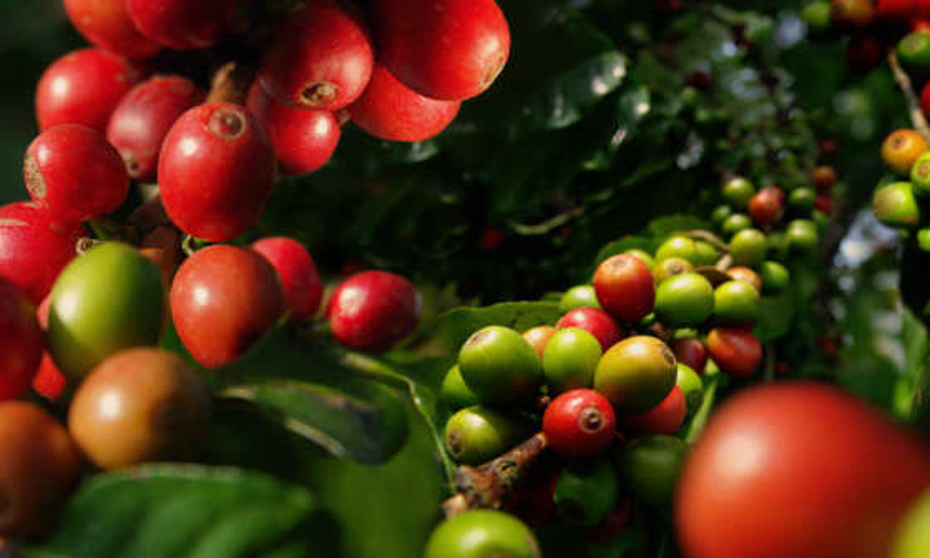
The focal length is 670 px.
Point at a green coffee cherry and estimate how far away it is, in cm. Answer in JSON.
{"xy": [485, 434], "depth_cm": 9.5}
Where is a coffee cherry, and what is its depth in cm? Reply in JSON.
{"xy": [140, 409], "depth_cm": 6.3}
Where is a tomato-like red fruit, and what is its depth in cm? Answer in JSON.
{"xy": [216, 171], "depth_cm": 8.4}
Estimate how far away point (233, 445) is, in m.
0.071
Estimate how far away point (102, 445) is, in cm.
6.3
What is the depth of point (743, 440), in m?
0.057
